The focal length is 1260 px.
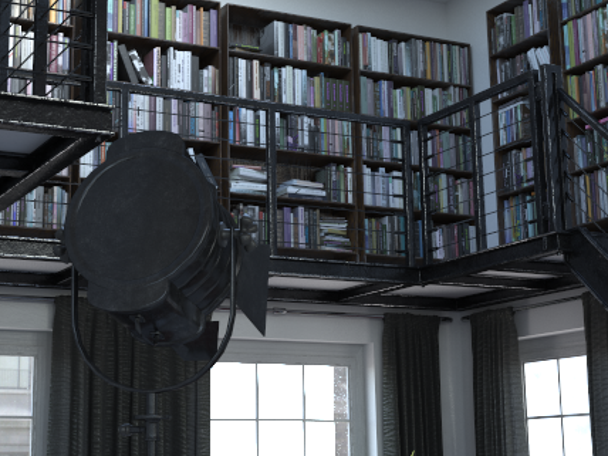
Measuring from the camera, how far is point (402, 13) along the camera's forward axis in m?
8.38

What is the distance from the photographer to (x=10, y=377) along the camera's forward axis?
22.4 ft

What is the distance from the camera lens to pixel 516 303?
7.68 m

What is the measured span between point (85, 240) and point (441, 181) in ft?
18.7

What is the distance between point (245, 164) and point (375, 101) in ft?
3.04

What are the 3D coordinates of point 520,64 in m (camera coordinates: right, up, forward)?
(1.26, 0.96, 7.40)

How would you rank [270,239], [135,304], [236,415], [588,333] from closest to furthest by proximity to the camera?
[135,304] → [270,239] → [588,333] → [236,415]

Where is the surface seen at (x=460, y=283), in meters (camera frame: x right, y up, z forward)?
(0.87, -0.31, 7.04)

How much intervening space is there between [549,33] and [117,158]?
5.07 metres

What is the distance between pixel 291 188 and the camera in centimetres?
744

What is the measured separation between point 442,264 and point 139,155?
176 inches

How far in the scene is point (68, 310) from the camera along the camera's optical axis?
682 centimetres

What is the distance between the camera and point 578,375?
737 centimetres

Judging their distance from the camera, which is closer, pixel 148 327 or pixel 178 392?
pixel 148 327

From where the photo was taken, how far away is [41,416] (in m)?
6.85

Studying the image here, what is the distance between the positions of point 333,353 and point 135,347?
142cm

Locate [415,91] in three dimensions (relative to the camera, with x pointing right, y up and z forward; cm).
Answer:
(70, 86, 798)

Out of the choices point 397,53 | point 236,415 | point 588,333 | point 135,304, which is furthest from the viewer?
point 397,53

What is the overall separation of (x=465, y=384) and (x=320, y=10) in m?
2.55

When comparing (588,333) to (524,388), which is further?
(524,388)

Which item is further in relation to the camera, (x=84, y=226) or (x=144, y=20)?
(x=144, y=20)

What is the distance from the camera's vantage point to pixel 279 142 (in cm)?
743

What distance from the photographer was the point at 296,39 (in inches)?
301
